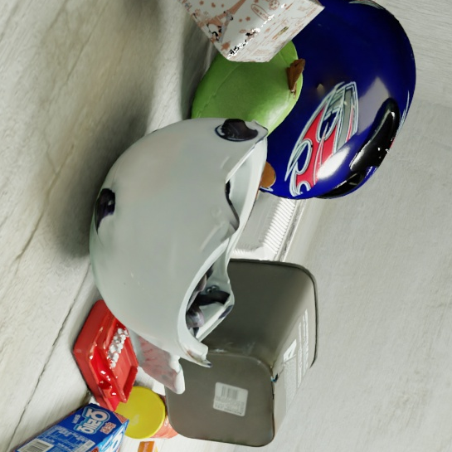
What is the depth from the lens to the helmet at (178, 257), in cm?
75.0
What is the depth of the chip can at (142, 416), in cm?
112.9
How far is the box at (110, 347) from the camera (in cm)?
88.7
